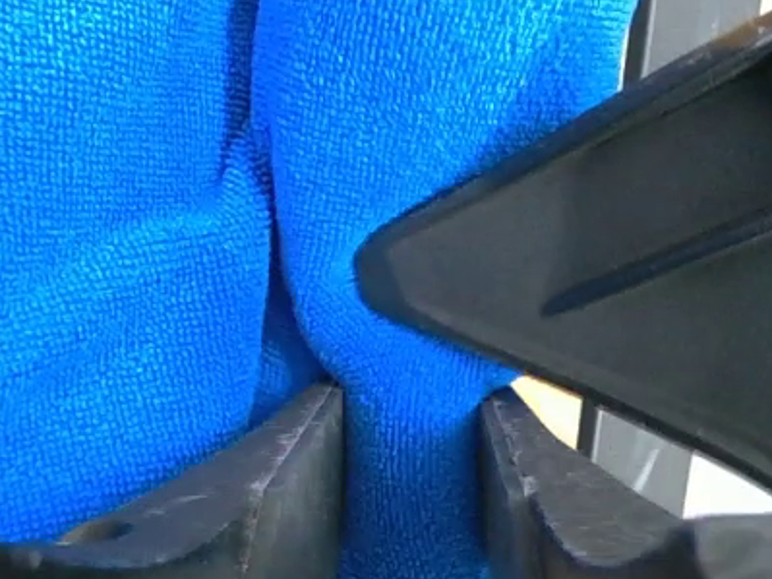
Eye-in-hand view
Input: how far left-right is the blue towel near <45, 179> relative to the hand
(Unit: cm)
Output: Taken left-right from the claw, the blue towel near <45, 179> is located 5.0 centimeters left.
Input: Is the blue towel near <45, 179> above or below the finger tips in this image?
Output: In the image, the blue towel near <45, 179> is above the finger tips.
